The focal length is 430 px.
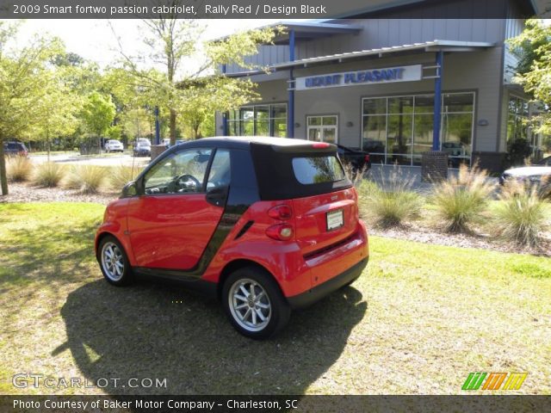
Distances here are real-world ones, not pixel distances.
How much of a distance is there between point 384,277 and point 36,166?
1439 centimetres

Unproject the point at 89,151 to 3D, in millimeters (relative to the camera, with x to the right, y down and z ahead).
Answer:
(-19775, -5827, 45875)

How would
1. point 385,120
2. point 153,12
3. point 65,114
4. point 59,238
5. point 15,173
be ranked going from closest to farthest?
point 59,238, point 153,12, point 65,114, point 15,173, point 385,120

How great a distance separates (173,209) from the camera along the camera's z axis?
436cm

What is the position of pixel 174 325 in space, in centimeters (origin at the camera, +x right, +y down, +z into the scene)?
(-98, 115, 416)

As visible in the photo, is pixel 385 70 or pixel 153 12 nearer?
pixel 153 12

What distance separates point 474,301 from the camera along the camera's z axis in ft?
15.1

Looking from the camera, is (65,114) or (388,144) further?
(388,144)

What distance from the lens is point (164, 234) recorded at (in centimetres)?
446

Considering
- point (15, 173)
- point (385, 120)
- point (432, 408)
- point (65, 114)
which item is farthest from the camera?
point (385, 120)

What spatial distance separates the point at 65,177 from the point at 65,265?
9.28m

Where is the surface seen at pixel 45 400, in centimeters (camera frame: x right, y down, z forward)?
(-164, 138, 307)

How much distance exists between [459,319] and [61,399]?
351 cm

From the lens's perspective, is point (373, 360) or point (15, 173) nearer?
point (373, 360)

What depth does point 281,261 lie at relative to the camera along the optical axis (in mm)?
3523

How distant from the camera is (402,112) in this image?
827 inches

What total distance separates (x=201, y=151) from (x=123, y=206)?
1304mm

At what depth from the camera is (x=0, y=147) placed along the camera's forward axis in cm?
1227

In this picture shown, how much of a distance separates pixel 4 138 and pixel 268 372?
478 inches

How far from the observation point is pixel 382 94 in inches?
848

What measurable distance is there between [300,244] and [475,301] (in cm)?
228

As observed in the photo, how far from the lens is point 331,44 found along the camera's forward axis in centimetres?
2398

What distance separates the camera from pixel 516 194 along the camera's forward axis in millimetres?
7527
